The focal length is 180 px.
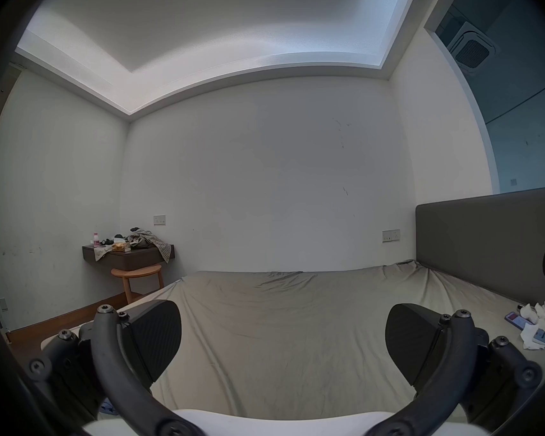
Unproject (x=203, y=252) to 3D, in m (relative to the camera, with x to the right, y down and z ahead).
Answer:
(-0.651, 0.322, 1.615)

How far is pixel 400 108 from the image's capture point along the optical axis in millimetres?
1271

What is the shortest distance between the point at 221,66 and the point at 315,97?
3.755ft

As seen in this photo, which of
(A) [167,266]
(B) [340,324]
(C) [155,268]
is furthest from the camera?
(A) [167,266]

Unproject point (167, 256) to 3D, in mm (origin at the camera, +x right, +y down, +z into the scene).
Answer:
(-996, 363, 1523)

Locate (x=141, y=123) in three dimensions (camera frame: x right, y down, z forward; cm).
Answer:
(-176.4, -122.3, 179.7)

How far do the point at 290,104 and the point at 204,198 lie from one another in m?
1.198

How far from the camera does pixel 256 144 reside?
1535 millimetres

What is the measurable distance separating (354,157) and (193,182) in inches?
58.87

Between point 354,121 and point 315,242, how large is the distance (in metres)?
1.148

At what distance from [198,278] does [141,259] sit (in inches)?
20.53

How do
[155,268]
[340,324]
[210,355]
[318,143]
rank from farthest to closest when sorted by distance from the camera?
[318,143]
[155,268]
[340,324]
[210,355]

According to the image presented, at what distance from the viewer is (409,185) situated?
1.306 m

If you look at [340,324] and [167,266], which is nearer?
[340,324]

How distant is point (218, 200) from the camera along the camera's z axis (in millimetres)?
1587

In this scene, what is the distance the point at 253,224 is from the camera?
60.47 inches

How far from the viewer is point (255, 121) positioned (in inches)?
60.62

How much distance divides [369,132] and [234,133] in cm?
124.9

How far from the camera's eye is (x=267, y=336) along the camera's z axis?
0.625 metres

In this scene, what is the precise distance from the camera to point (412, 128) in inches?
46.00

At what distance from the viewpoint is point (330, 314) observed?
748 mm

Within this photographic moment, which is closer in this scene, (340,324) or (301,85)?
(340,324)

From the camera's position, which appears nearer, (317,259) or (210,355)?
(210,355)
